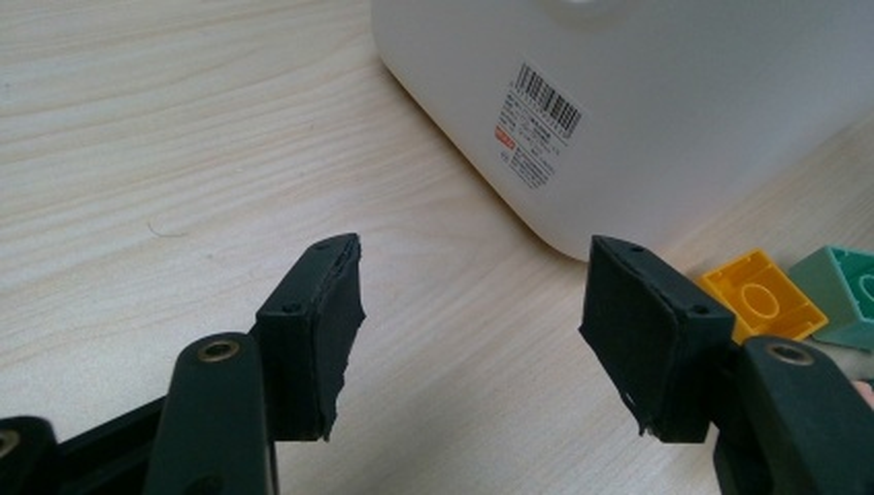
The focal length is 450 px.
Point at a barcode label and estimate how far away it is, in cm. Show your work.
Location: (557, 108)
Opposite edges: (519, 73), (575, 126)
Size in the image = √((575 − 519)² + (126 − 73)²) = 77 px
Actual size ≈ 2.3 cm
Depth = focal length × actual size / size in the image = 450 × 2.3 / 77 = 13.4 cm
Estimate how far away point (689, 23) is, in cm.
9.2
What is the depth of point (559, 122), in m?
0.128
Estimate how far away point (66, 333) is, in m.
0.131
